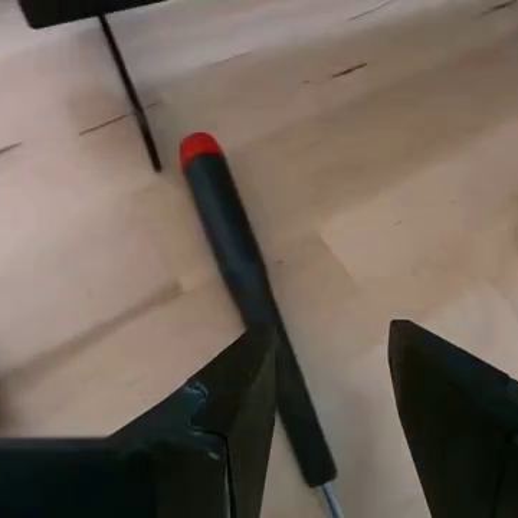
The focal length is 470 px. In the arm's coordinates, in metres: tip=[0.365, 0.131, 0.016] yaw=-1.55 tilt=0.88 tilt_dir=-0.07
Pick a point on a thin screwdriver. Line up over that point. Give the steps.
Thin screwdriver: pixel (236, 259)
Spot straight below the gripper: (319, 371)
Gap right in the picture ≈ -0.023 m
Gap up in the picture ≈ 0.028 m
Picture right, in the arm's axes = (cos(yaw), sin(yaw)) = (cos(-1.55), sin(-1.55)) = (0.021, -1.000)
Picture up, in the arm's axes = (-sin(yaw), cos(yaw)) = (1.000, 0.021)
Move = gap right × picture right + gap up × picture up = -0.023 × (0.021, -1.000) + 0.028 × (1.000, 0.021) = (0.028, 0.024) m
Goal = tip + move = (0.365, 0.131) + (0.028, 0.024) = (0.393, 0.155) m
Distance to move = √(0.028² + 0.024²) = 0.037 m
Lined up before moving (within 0.02 m)? 0.037 ≥ 0.02, so no
